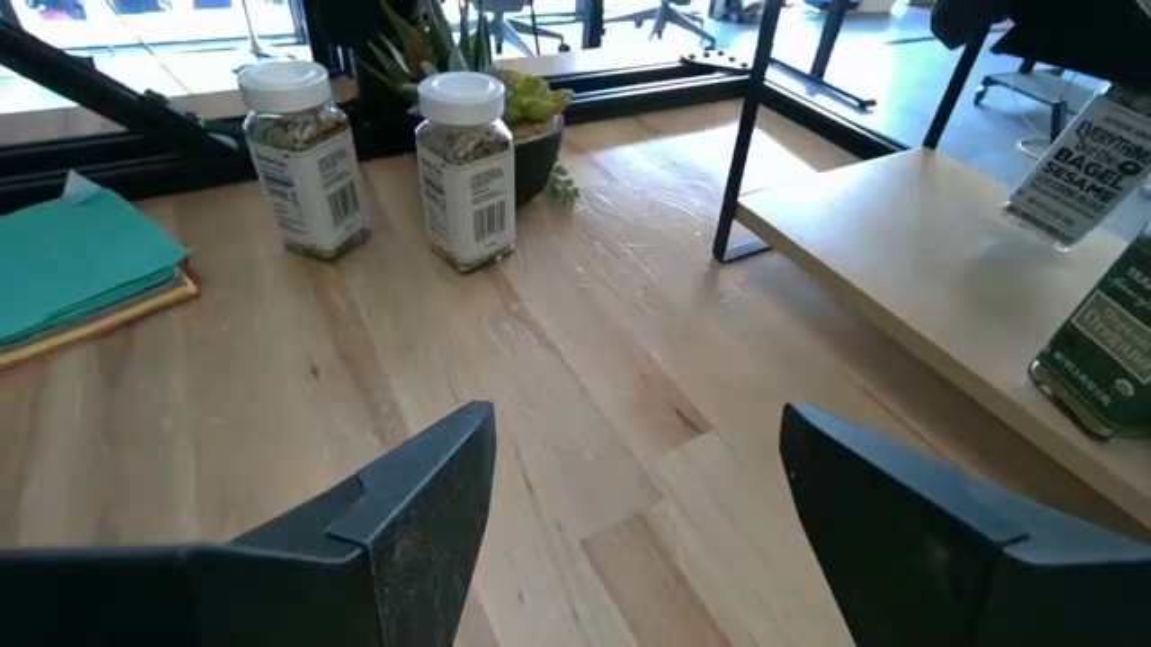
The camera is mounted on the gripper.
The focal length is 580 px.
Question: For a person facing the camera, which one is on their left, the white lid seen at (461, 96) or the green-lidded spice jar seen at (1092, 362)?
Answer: The green-lidded spice jar.

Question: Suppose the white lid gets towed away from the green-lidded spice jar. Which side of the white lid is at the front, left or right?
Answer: Left.

